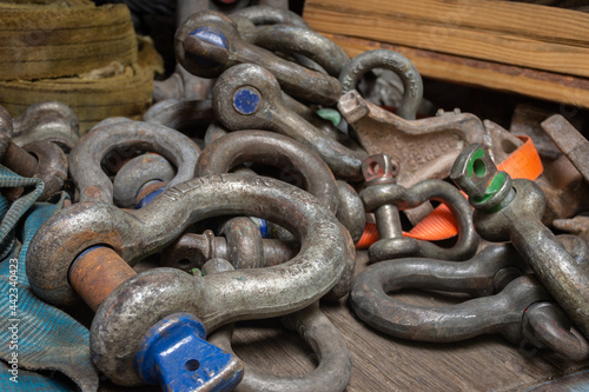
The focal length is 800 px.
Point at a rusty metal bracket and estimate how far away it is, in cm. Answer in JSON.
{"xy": [412, 138], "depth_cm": 65.4}
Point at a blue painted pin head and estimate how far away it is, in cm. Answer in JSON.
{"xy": [206, 46], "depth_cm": 58.8}
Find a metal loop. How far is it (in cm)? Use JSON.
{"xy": [445, 317], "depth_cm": 48.1}
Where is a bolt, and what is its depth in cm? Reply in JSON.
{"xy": [386, 212], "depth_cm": 57.4}
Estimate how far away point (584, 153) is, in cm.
59.4
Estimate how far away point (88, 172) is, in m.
0.553
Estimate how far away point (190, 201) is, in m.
0.485
